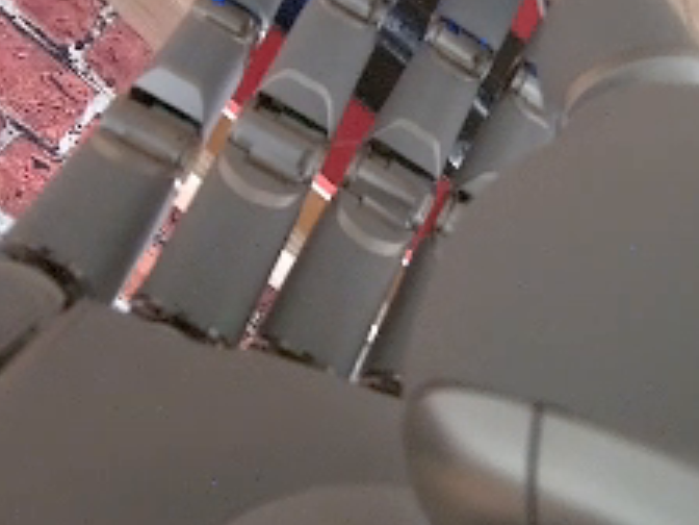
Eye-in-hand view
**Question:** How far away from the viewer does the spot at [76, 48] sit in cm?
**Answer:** 60.5 cm.

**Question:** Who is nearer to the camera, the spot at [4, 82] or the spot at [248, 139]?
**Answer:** The spot at [248, 139].

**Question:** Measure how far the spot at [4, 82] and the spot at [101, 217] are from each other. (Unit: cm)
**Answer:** 56.0 cm.

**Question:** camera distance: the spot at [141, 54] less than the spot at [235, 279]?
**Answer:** No.

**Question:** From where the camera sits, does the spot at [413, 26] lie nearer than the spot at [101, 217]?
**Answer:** No.

